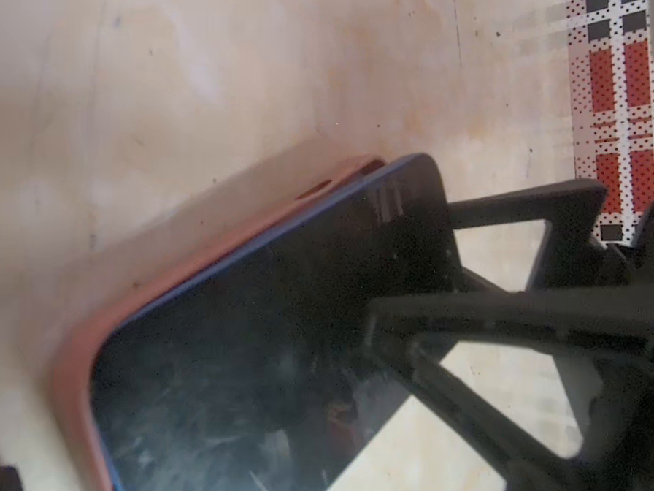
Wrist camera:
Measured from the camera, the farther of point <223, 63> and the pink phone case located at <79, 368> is point <223, 63>.
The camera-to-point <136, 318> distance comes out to 0.11 meters.
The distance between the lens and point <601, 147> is 0.64 meters.
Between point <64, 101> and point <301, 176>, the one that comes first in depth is point <64, 101>.
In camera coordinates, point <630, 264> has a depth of 0.19 meters.
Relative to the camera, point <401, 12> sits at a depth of 0.24 meters.
